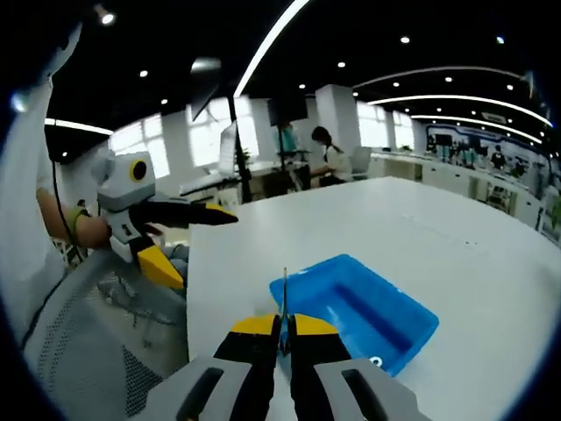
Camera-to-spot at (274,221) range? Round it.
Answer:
~0.54 m
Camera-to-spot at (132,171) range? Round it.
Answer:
~0.15 m
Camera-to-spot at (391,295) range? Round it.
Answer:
~0.18 m
